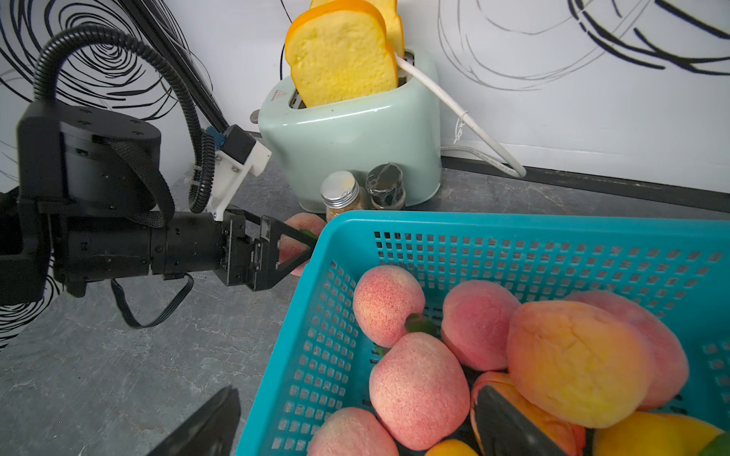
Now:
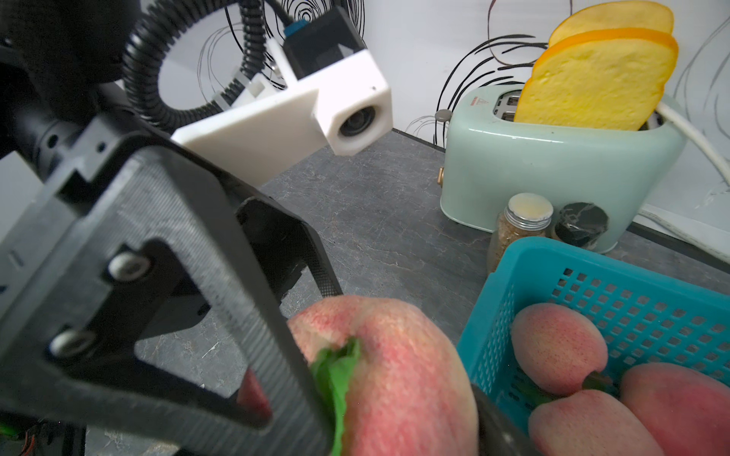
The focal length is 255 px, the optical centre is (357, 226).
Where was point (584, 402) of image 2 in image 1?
[395, 351]
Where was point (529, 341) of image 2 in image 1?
[359, 311]
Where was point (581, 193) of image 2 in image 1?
[382, 156]
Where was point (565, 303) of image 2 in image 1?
[390, 261]
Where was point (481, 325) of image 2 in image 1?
[293, 322]
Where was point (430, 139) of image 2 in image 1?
hidden
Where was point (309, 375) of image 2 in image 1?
moved
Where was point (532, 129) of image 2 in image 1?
[317, 111]
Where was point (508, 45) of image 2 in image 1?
hidden
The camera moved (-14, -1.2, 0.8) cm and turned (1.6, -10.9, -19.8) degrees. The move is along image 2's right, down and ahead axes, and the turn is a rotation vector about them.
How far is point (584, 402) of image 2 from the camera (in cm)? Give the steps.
Same point in image 1: (395, 351)
Lens distortion: small, but non-square pixels can throw off triangulation
Depth by eye: about 19.6 cm
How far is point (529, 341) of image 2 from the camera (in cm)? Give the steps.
Same point in image 1: (359, 311)
Lens distortion: small, but non-square pixels can throw off triangulation
Depth by eye: about 23.7 cm
